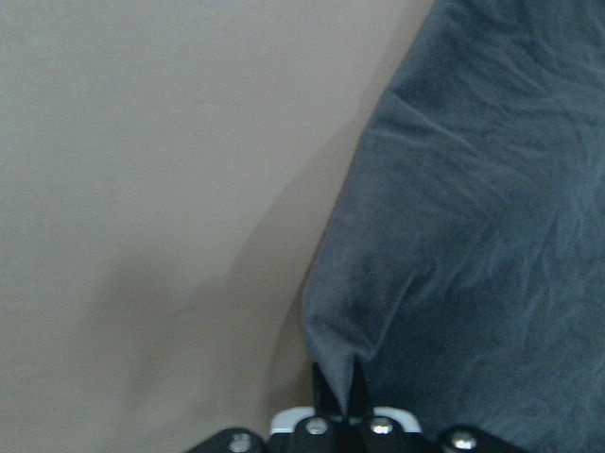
Operator: depth from camera for the spot at pixel column 289, row 351
A) 88 mm B) 160 mm
Robot: B) 160 mm
Operator: How distant is the spot at pixel column 87, row 370 from the spot at pixel column 395, row 218?
A) 197 mm B) 324 mm C) 120 mm
Robot: C) 120 mm
Operator: Please report the distance between the lens and the spot at pixel column 395, row 218.
A) 175 mm B) 953 mm C) 308 mm D) 542 mm
Robot: A) 175 mm
Operator: What's the depth to the spot at pixel column 547, row 229?
A) 212 mm B) 54 mm C) 134 mm D) 85 mm
Robot: A) 212 mm
